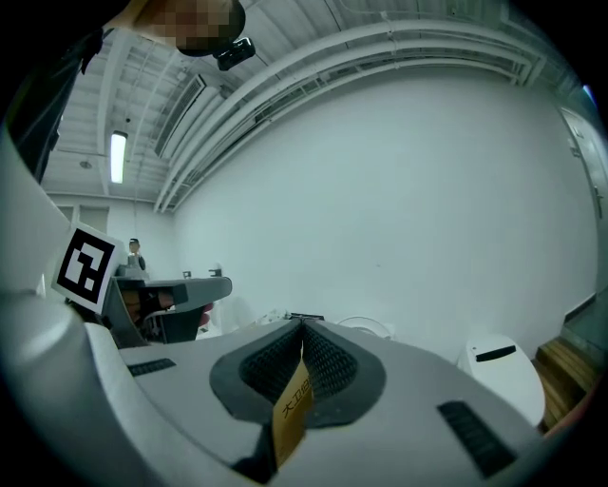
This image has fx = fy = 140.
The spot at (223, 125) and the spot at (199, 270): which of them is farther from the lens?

the spot at (199, 270)

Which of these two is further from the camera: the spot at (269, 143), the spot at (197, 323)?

the spot at (269, 143)

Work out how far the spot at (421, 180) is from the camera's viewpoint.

~69 cm

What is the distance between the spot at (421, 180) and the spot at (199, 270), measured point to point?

~278 cm

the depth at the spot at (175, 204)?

~253 cm

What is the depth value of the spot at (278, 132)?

~124 cm

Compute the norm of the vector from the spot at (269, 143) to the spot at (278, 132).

~15 cm

